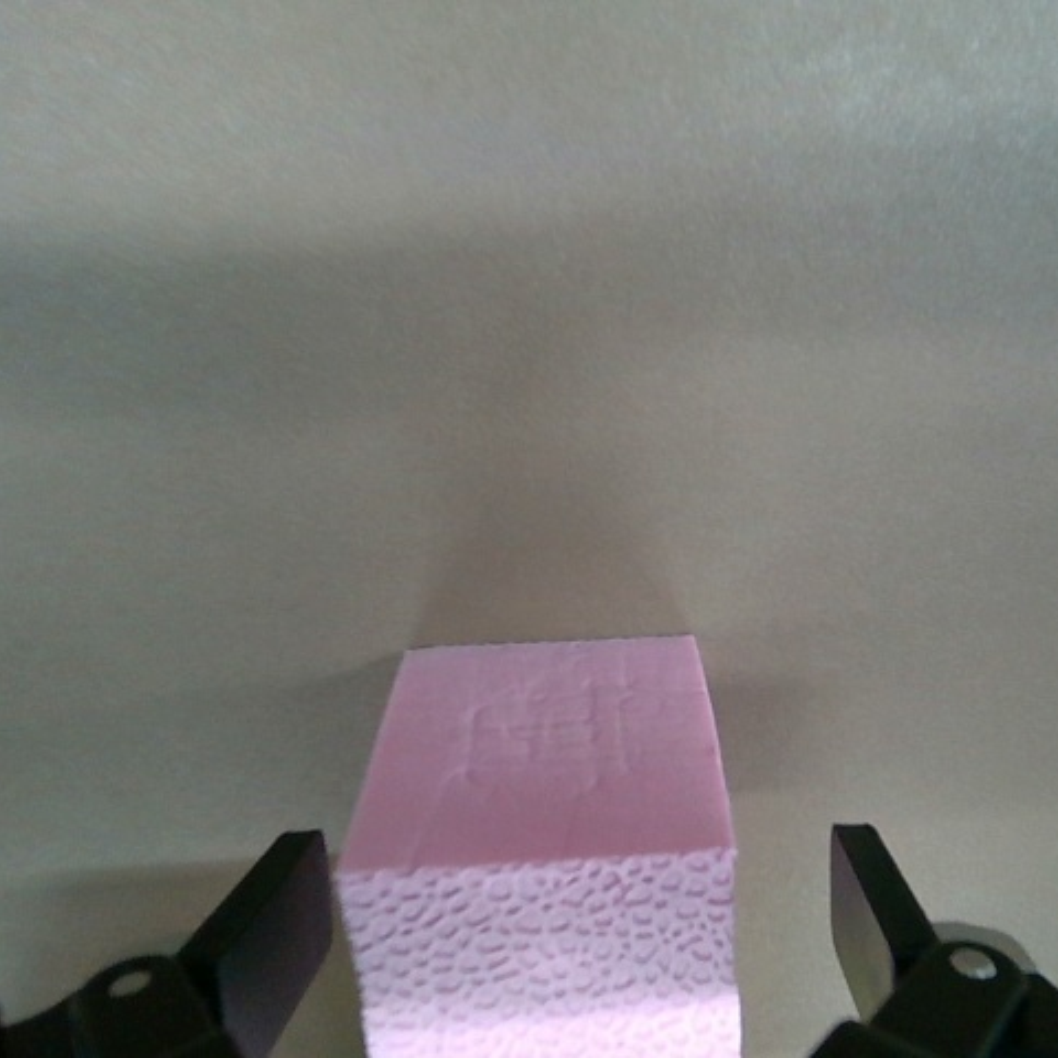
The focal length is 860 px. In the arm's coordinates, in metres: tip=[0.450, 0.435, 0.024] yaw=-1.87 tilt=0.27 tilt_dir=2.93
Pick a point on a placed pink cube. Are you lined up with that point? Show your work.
Placed pink cube: at (534, 847)
Spot straight below the gripper: (582, 843)
Error right in the image ≈ -0.005 m
Error up in the image ≈ 0.030 m
Image right, in the arm's axes = (cos(yaw), sin(yaw)) = (cos(-1.87), sin(-1.87)) = (-0.295, -0.956)
Image up, in the arm's axes = (-sin(yaw), cos(yaw)) = (0.956, -0.295)
Move = error right · image right + error up · image up = -0.005 · (-0.295, -0.956) + 0.030 · (0.956, -0.295) = (0.030, -0.004) m
Goal = tip + move = (0.450, 0.435) + (0.030, -0.004) = (0.480, 0.431) m
Distance to move = √(0.030² + (-0.004)²) = 0.030 m
Lined up (within 0.02 m)? 0.030 ≥ 0.02, so no
